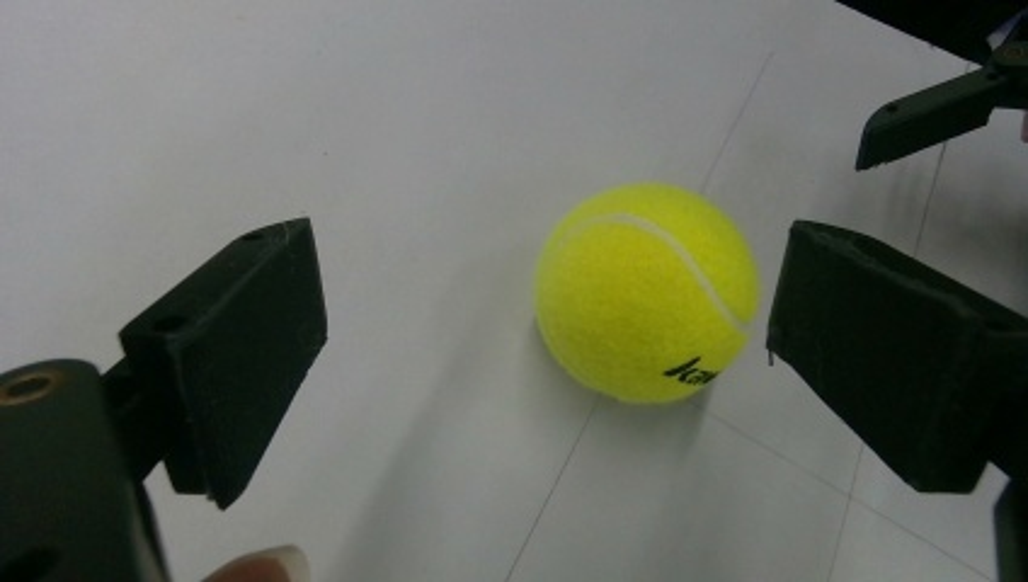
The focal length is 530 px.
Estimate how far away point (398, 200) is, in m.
0.203
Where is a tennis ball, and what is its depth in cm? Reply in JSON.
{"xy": [648, 282], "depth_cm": 13.2}
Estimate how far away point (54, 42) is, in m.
0.212
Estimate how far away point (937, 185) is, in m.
0.242
